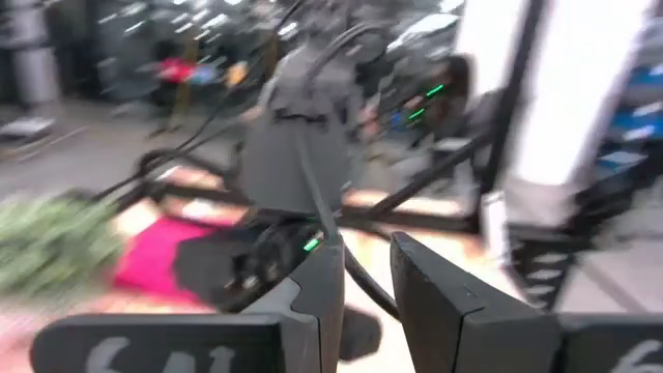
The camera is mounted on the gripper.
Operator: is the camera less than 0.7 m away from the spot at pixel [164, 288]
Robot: Yes
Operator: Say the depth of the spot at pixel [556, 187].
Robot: 4.515 m
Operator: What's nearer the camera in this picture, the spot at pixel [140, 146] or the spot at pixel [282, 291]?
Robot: The spot at pixel [282, 291]
